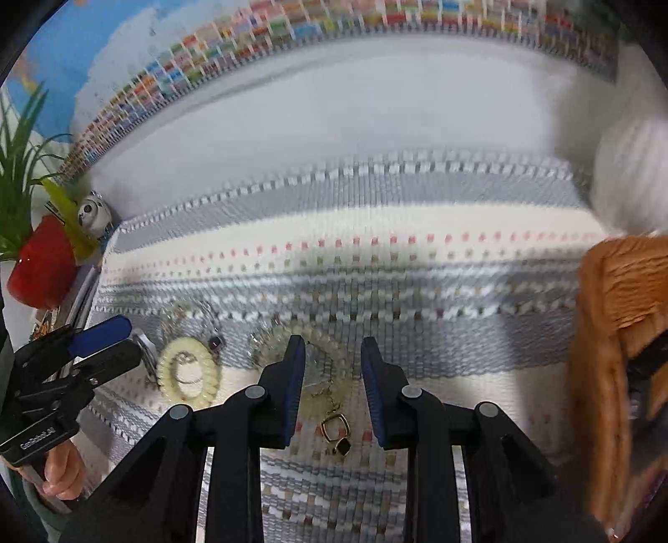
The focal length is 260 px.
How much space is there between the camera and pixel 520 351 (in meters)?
0.111

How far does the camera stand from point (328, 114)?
7.70 inches

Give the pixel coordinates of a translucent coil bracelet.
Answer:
(330, 367)

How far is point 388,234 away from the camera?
6.80 inches

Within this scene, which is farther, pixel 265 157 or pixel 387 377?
pixel 265 157

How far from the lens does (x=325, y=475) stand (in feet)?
0.341

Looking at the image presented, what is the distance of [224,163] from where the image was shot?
9.89 inches

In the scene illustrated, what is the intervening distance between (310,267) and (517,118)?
9.03 inches

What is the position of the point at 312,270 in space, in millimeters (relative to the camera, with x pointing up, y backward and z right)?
(5, -175, -14)

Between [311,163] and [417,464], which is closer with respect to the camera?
[417,464]

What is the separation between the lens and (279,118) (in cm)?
20.3

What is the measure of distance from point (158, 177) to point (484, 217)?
1.241ft

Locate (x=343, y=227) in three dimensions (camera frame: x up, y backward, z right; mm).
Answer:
(37, -184, 8)

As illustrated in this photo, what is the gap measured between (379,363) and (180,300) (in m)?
0.179

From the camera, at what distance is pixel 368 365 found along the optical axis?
3.92 inches

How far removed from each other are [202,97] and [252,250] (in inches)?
6.62

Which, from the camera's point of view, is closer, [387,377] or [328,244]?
[387,377]

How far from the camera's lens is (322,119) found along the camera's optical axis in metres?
0.201
